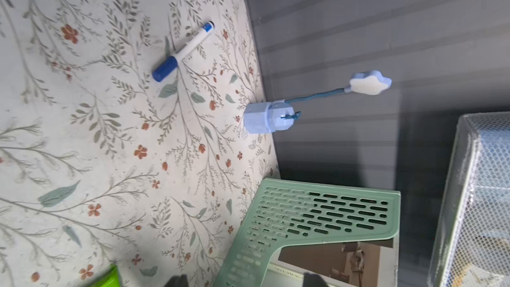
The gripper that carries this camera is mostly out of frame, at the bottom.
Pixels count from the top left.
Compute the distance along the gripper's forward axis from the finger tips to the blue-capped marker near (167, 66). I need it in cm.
24.3 cm

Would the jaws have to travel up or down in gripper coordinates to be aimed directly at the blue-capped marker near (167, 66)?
up

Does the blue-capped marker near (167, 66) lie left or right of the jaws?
left

